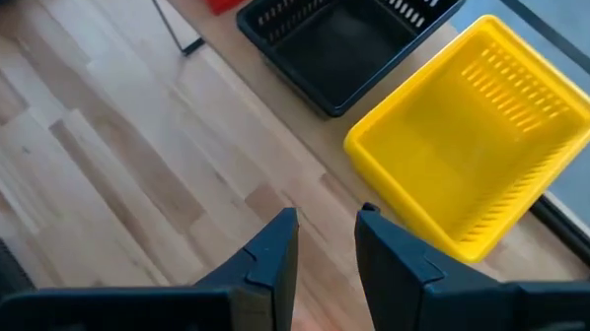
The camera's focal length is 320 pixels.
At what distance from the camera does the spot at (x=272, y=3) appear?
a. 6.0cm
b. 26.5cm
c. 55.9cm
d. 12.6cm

b.

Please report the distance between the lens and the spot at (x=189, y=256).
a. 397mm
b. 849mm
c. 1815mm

a.

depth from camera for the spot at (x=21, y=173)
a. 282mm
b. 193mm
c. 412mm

c.

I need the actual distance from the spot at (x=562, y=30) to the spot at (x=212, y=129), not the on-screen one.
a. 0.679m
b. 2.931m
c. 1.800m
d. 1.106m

c.

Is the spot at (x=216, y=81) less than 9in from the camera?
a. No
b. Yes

a.

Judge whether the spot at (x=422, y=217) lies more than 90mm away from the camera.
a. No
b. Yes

b.

